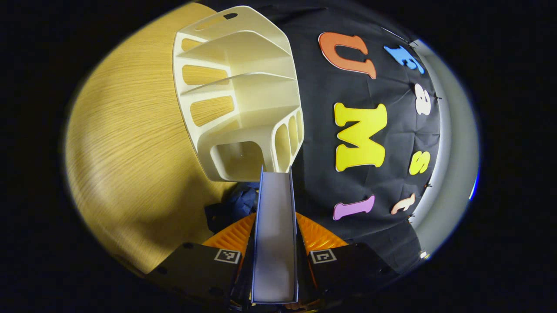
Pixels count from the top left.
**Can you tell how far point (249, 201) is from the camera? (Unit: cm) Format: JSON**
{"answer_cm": 31.0}

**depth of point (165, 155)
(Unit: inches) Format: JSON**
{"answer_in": 5.7}

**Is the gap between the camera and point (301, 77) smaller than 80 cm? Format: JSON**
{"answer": true}

